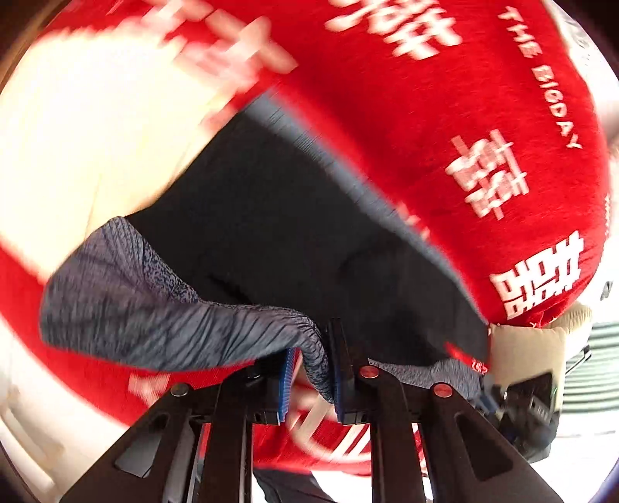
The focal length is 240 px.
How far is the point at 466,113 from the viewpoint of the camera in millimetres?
244

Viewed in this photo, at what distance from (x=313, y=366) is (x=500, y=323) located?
81.2 cm

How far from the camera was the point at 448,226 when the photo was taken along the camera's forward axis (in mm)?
409

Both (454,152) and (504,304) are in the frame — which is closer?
(454,152)

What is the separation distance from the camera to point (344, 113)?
309 mm

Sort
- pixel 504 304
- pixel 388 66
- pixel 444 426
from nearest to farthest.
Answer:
pixel 444 426 → pixel 388 66 → pixel 504 304

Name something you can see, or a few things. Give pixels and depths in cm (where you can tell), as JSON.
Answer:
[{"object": "pants", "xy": [279, 240]}, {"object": "red blanket", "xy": [464, 97], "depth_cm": 22.7}]

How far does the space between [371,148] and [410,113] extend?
91 millimetres

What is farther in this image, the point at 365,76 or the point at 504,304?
the point at 504,304

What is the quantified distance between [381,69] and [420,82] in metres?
0.056

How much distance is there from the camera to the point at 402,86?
0.804 feet

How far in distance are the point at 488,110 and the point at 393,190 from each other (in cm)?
22.6

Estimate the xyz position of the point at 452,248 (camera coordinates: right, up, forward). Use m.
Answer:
(0.296, 0.032, 0.438)

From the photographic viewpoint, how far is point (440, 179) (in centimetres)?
34.5

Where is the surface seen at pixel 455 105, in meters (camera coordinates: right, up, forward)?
(0.206, 0.228, 0.241)

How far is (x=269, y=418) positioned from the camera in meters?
0.062

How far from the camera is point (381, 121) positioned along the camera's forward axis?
0.299m

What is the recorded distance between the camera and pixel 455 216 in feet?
1.271
